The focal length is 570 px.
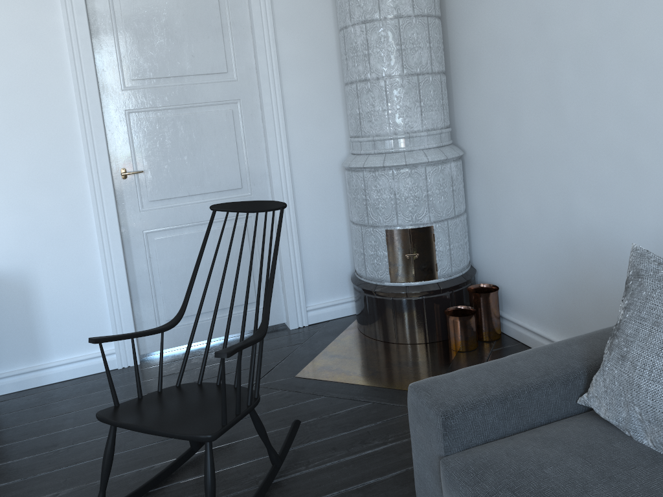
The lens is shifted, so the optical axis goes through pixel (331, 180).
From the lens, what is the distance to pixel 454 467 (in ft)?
5.05

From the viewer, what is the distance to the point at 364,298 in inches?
133

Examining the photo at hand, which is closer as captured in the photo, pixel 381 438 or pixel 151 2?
pixel 381 438

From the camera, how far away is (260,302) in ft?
12.0

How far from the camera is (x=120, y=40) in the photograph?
3284 millimetres

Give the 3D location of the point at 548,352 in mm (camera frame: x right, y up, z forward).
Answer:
(711, -564, 1872)

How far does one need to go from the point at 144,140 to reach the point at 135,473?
1800 mm

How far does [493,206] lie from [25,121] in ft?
8.60

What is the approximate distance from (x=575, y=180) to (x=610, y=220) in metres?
0.24

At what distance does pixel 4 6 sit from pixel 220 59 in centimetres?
116

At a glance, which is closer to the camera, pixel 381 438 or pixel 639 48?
pixel 639 48

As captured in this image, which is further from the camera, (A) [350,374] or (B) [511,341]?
(B) [511,341]

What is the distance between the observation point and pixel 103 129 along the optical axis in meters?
3.21

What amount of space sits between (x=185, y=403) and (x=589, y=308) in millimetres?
1806

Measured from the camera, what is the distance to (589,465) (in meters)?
1.44

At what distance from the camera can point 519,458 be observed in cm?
150

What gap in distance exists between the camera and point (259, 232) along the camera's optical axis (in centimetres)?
363

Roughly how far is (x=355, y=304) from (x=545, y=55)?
1850 mm

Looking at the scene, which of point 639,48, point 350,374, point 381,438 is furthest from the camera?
point 350,374

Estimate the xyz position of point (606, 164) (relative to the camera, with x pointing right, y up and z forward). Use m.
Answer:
(1.16, 0.07, 2.39)

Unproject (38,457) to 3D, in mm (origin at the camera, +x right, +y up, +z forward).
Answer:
(-1271, -1204, 2474)

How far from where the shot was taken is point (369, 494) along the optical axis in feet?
6.59

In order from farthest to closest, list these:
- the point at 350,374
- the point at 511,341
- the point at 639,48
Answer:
the point at 511,341 → the point at 350,374 → the point at 639,48
